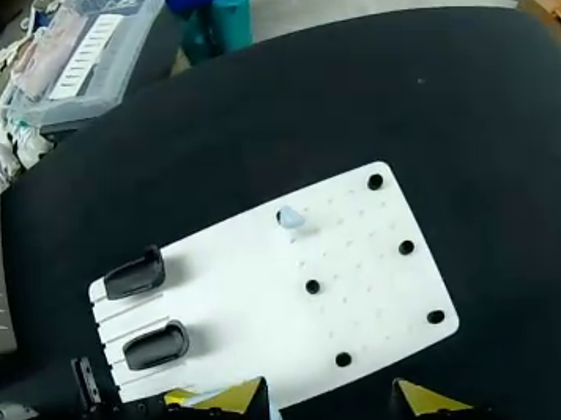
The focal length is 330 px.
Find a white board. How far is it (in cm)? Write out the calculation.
Position in the image: (237, 276)
Endpoints: (231, 219), (307, 399)
Span in the image = sqrt((307 - 231)^2 + (399 - 219)^2) = 195 px
Physical span ≈ 15.8 cm
Depth = focal length * physical span / span in the image = 330 * 15.8 / 195 = 26.7 cm
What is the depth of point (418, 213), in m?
0.280
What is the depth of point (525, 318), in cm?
26.6
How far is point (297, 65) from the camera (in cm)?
30.8
